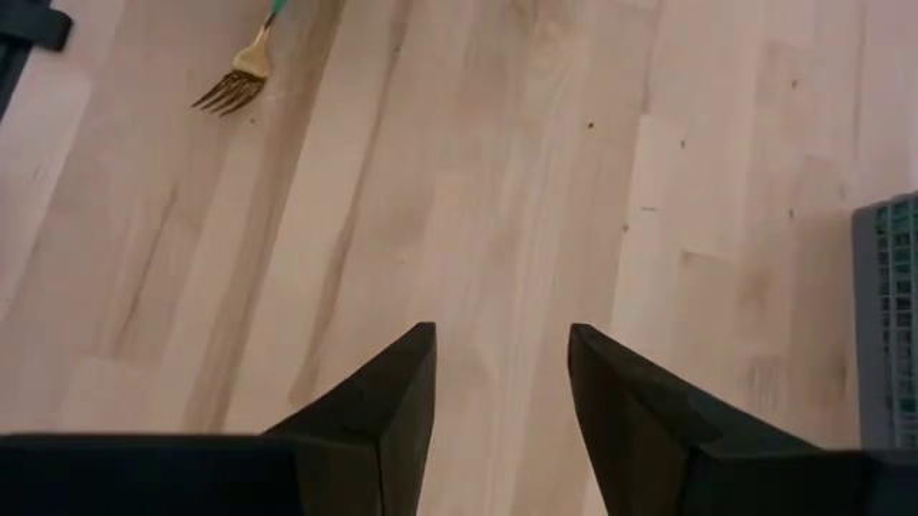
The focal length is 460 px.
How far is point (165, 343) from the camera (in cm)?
28.8
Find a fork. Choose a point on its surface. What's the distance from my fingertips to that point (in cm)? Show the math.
Where the fingertips would meet: at (506, 339), depth ≈ 10.9 cm
Fork: at (237, 78), depth ≈ 31.9 cm
Forward = object depth - fingertip depth = 31.9 - 10.9 = 21.0 cm
Right of the fingertips ≈ -16.6 cm
Down from the fingertips ≈ -14.6 cm
Distance = sqrt(forward^2 + right^2 + down^2) = sqrt(21.0^2 + (-16.6)^2 + (-14.6)^2) = 30.5 cm
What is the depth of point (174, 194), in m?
0.303
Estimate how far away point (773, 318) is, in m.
0.343
